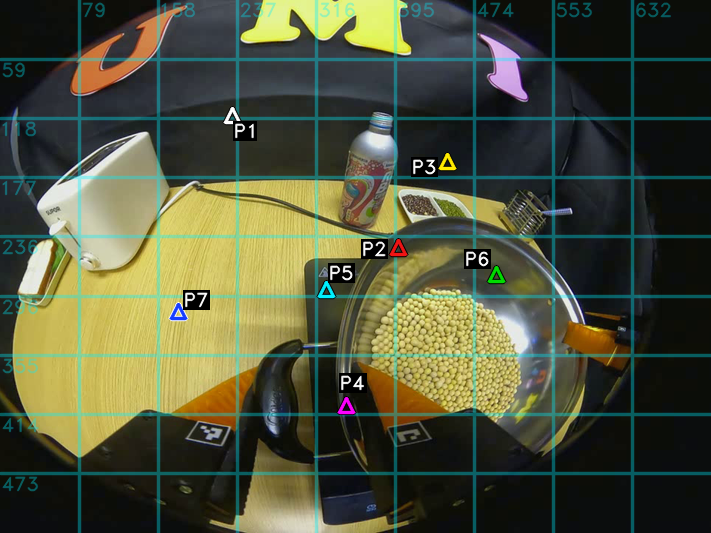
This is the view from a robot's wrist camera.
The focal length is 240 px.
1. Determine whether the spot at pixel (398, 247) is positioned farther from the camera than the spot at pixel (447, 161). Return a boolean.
false
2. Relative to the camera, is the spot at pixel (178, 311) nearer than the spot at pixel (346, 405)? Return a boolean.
false
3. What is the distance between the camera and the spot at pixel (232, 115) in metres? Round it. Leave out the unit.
0.32
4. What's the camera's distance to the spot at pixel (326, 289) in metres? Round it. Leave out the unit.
0.21
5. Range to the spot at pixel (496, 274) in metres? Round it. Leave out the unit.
0.23
